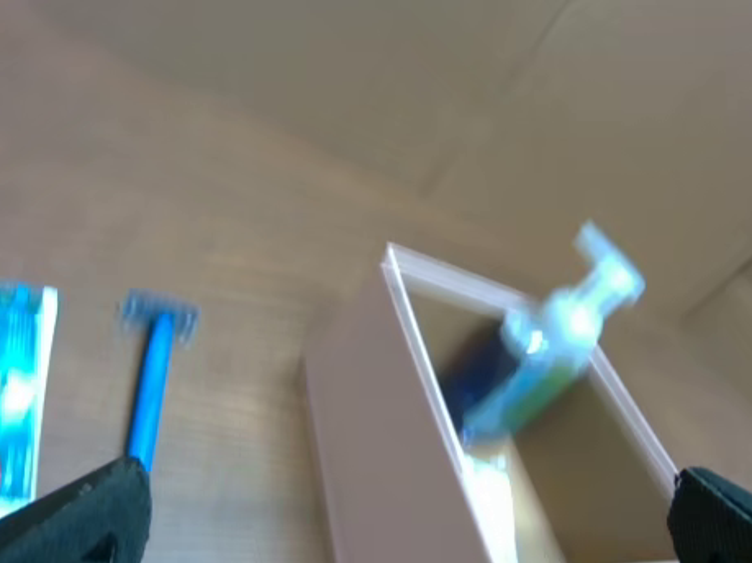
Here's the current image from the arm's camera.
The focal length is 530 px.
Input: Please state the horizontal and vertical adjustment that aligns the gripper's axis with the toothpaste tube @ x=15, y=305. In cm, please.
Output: left by 19.0 cm, down by 4.3 cm
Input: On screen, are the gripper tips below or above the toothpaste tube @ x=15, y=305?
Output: below
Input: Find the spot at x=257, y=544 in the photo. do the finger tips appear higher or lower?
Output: higher
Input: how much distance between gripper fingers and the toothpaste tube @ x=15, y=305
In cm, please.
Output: roughly 24.7 cm
